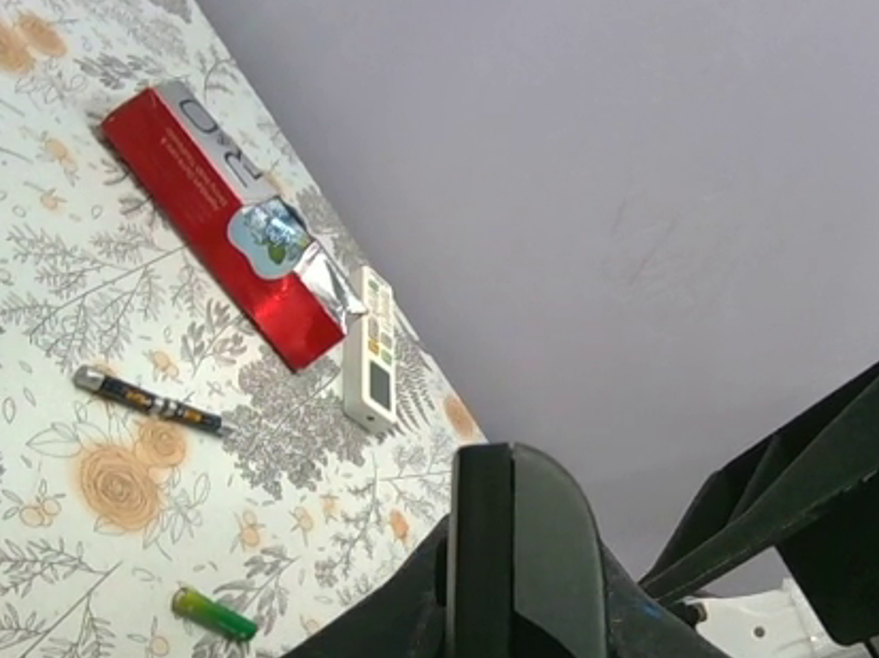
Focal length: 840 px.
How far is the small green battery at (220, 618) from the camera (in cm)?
41.0
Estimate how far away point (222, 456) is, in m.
0.454
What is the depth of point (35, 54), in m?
0.471
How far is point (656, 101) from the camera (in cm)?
66.9
